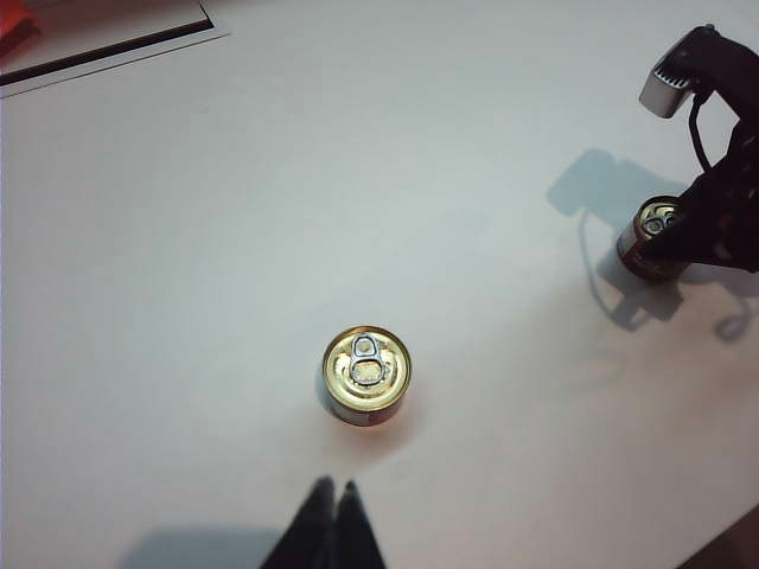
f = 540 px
Operator: In this picture, how far from the camera is the can at (364,362) in cm?
Robot: 28.9 cm.
